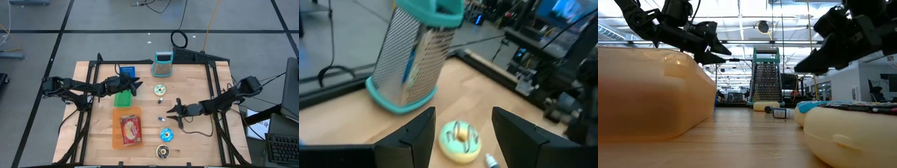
[INFO] gripper line to the pale-green donut at <460, 139>, vertical (wrist cam): 14 centimeters down.
[INFO] fingertips to the pale-green donut at <460, 139> along approach axis: 14 centimeters.
